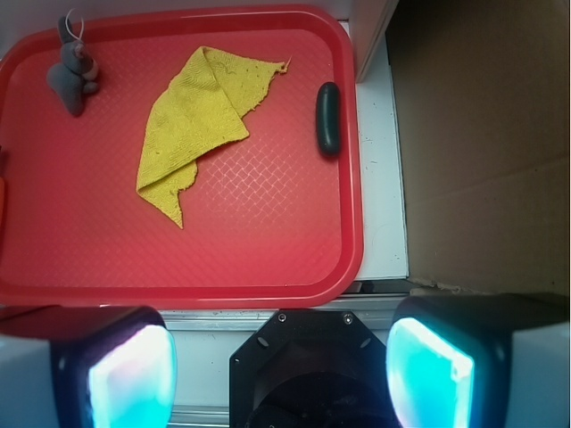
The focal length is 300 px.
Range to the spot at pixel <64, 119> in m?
0.327

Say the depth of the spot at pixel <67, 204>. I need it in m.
0.319

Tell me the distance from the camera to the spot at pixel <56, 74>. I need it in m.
0.300

